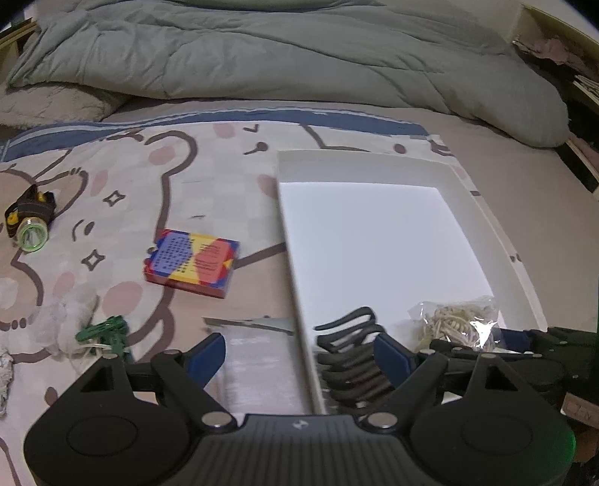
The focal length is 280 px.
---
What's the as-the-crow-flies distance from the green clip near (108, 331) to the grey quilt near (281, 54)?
23.8 in
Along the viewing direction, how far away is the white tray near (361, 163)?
14.7 in
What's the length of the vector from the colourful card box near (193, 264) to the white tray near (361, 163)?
10.0 in
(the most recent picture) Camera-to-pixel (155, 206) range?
12.7 in
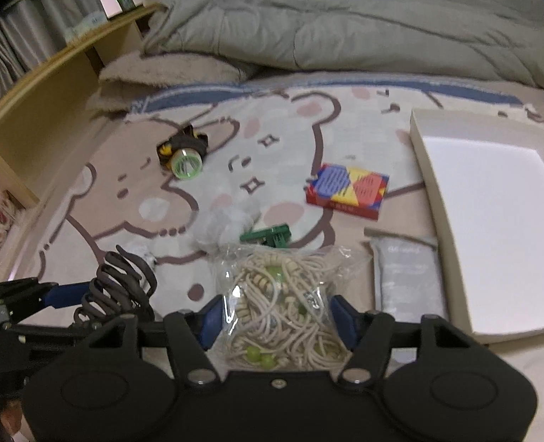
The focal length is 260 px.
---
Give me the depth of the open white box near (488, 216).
9.5 in
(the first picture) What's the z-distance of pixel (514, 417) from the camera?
1.8 in
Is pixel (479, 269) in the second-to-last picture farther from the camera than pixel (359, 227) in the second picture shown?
yes
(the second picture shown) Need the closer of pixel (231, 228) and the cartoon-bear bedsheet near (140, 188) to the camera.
pixel (231, 228)
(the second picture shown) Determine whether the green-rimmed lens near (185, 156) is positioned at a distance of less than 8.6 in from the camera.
no
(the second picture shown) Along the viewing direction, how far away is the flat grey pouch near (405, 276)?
8.3 in
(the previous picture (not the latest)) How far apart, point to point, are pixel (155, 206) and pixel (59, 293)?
6.5 in
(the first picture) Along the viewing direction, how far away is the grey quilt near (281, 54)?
20.5 in
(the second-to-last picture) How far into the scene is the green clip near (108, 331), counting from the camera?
7.9 in
